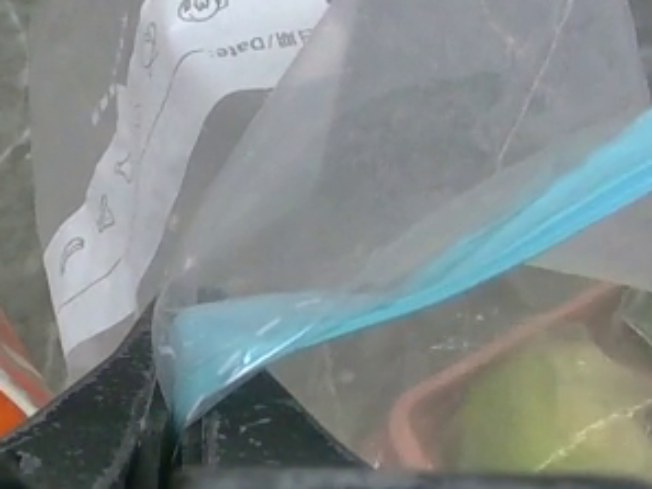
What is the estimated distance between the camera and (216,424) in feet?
0.292

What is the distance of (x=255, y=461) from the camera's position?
3.14 inches

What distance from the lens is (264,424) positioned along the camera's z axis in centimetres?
9.0

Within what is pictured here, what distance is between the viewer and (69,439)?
8.2 cm

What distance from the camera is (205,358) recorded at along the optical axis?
4.22 inches

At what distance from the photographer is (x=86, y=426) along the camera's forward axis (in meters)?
0.086

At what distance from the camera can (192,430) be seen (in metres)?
0.089

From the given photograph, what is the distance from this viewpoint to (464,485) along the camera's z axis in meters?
0.036
